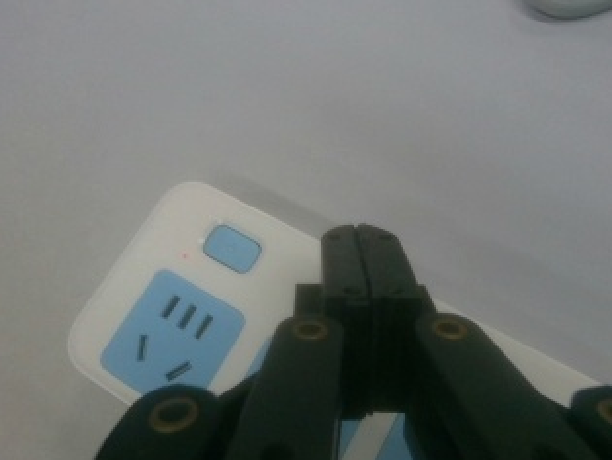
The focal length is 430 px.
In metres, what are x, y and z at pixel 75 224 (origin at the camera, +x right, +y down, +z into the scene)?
(-0.096, -0.002, 0.179)

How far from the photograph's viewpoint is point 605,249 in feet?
0.51

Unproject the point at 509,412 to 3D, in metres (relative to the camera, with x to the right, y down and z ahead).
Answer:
(0.026, 0.023, 0.052)

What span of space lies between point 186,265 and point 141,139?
82 mm

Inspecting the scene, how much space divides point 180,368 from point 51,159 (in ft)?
0.41

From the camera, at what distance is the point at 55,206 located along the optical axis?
7.20 inches

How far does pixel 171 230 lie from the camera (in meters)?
0.14

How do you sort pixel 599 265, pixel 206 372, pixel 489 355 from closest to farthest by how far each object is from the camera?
pixel 489 355 < pixel 206 372 < pixel 599 265

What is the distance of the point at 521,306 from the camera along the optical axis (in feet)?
0.49

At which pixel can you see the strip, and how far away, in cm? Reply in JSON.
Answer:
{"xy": [147, 290], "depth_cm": 13.5}

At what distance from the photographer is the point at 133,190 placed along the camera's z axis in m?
0.18

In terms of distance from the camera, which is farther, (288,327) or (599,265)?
(599,265)

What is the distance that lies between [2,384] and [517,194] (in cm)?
20.8

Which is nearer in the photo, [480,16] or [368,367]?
[368,367]

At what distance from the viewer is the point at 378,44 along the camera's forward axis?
7.68 inches

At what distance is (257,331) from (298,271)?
22mm

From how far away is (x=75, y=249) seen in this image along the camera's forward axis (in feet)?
0.57

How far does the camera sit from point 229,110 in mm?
191
